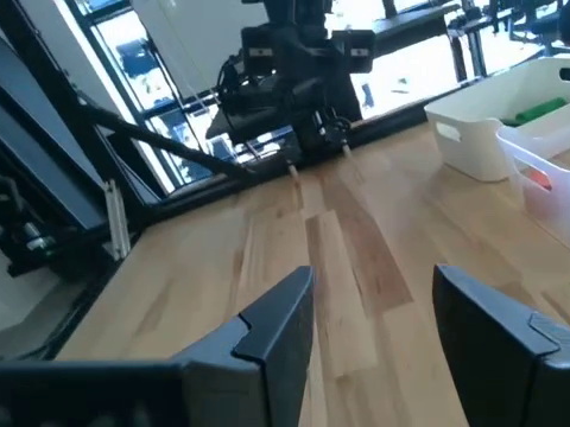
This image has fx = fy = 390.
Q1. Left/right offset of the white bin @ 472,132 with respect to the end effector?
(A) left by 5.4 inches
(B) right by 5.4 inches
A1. (B) right by 5.4 inches

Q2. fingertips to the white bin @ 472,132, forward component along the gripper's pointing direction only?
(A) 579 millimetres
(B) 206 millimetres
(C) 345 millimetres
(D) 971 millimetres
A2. (C) 345 millimetres

